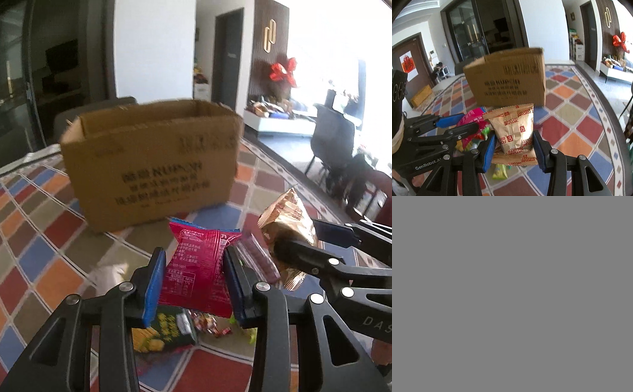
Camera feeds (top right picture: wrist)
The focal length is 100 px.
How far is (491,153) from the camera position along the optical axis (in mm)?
79

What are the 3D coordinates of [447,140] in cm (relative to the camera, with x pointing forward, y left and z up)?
(8.4, 7.2, -4.4)

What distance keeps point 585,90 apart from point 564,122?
0.19 m

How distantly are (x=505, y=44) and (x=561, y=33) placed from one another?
7.887 ft

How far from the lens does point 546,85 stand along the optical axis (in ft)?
1.23

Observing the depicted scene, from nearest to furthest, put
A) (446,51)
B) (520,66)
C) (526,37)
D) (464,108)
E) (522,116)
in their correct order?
(522,116) → (520,66) → (464,108) → (526,37) → (446,51)

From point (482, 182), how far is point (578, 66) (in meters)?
0.69

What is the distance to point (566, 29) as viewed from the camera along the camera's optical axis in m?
0.97

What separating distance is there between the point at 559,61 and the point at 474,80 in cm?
59.0

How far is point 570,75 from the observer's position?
1.349 ft

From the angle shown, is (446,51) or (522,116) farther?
(446,51)

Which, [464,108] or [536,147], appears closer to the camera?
[536,147]

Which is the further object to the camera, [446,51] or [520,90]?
[446,51]

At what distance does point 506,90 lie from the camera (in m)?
0.27

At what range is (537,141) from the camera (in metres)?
0.09

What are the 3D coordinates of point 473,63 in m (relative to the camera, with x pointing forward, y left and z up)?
(0.313, 0.135, 0.122)

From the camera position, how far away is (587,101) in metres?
0.25

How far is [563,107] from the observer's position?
0.857 ft

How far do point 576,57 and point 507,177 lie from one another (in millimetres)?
3744

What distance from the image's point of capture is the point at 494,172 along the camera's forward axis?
14.5cm

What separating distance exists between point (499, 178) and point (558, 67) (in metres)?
0.58

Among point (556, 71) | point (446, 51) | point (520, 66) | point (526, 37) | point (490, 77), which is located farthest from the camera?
point (446, 51)

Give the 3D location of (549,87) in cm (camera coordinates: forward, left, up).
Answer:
(36.1, -14.2, 4.3)
